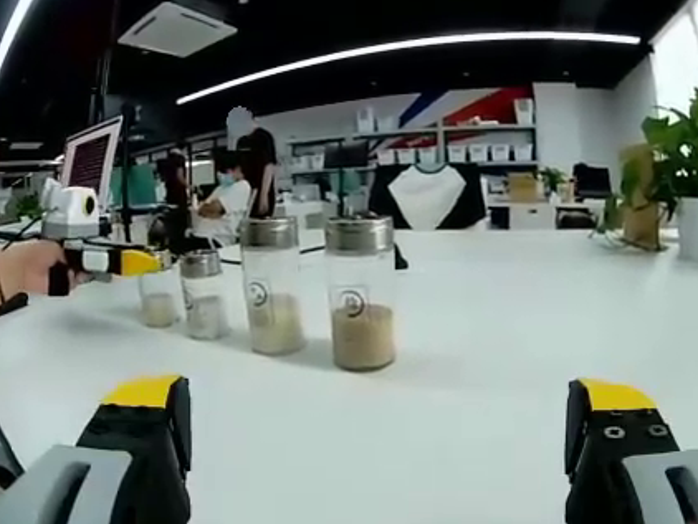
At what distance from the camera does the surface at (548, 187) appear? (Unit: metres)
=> around 2.603 metres
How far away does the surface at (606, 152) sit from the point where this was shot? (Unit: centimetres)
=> around 359.2 centimetres
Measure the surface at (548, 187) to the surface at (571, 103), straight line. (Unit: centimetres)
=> around 223.8 centimetres
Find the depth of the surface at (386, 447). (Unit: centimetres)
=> around 19.3 centimetres
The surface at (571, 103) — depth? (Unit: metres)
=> around 3.682 metres
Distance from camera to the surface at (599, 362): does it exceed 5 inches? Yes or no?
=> yes
